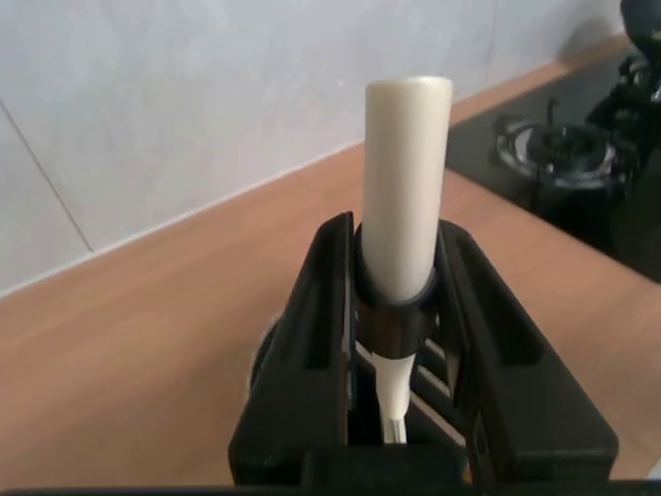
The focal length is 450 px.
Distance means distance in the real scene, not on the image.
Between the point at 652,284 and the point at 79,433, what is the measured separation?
0.62 m

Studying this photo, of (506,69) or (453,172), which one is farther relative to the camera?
(506,69)

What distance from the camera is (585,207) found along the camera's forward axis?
0.60 metres

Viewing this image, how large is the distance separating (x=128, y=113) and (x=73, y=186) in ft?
0.37

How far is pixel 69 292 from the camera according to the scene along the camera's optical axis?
559 mm

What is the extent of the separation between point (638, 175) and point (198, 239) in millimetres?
643

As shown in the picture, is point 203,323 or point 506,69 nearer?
point 203,323

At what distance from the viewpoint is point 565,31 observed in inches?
39.36

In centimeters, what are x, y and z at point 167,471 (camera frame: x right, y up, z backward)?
(-13.3, -18.3, -37.3)

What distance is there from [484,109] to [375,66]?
0.836ft

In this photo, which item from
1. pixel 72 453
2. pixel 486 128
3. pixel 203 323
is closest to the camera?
pixel 72 453

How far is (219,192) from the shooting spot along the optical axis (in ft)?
2.27

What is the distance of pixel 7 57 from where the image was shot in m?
0.47

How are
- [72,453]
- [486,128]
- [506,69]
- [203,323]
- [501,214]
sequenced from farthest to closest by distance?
1. [506,69]
2. [486,128]
3. [501,214]
4. [203,323]
5. [72,453]

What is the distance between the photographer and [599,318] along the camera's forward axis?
464mm

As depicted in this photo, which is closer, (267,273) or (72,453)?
(72,453)

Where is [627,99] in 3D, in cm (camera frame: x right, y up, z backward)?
(55.2, 27.6, -79.4)

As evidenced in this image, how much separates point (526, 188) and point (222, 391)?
50.2 centimetres

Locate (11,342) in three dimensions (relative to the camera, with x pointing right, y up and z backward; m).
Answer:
(-0.344, -0.102, -0.506)

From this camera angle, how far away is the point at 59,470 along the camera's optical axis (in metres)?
0.39

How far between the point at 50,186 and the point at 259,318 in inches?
11.91

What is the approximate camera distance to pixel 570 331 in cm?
45.4

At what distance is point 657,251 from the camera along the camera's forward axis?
1.718 ft
